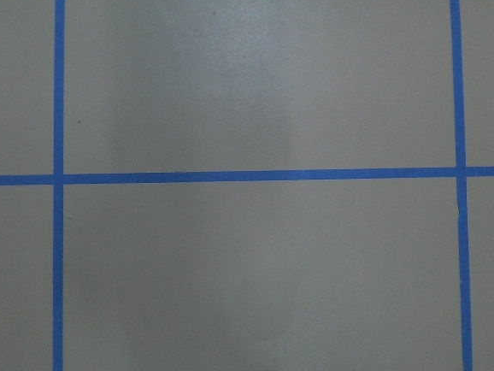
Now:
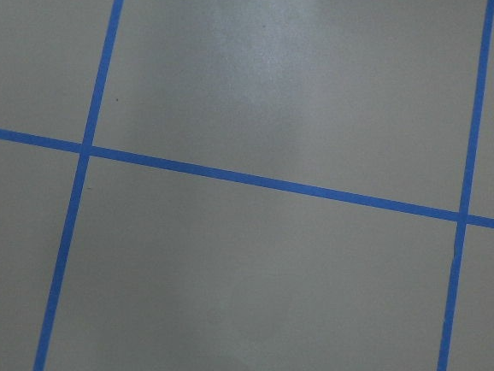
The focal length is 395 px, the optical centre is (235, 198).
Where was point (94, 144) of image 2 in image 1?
[65, 172]
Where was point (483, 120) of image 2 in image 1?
[465, 64]
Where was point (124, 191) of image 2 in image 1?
[106, 214]
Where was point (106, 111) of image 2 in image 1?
[70, 136]
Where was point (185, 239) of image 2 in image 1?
[177, 251]
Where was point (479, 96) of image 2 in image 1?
[456, 39]
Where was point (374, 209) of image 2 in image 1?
[366, 180]
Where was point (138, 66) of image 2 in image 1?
[93, 82]
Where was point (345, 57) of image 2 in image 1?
[306, 27]
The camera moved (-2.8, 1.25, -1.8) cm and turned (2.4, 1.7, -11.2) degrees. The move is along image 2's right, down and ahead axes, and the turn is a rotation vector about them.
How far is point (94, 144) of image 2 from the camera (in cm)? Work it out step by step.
Same point in image 1: (65, 172)
Lens distortion: small
Without the rotation = (65, 172) rotated by (-2.4, -1.7, 11.2) degrees = (58, 154)
Parallax in x = 58 - 94 = -36 px
Pixels from centre = 58 - 235 = -177 px
Depth = (focal length * move right - pixels from centre * move ahead) / parallax = (395 * (-2.8) - (-177) * (-1.8)) / (-36) = (-1106 - 318.6) / (-36) = -1424.6 / (-36) = 39.6 cm
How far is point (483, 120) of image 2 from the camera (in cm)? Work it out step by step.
Same point in image 1: (465, 64)
Lens distortion: small
Without the rotation = (465, 64) rotated by (-2.4, -1.7, 11.2) degrees = (467, 129)
Parallax in x = 467 - 483 = -16 px
Pixels from centre = 467 - 235 = 232 px
Depth = (focal length * move right - pixels from centre * move ahead) / parallax = (395 * (-2.8) - 232 * (-1.8)) / (-16) = (-1106 - (-417.6)) / (-16) = -688.4 / (-16) = 43.0 cm
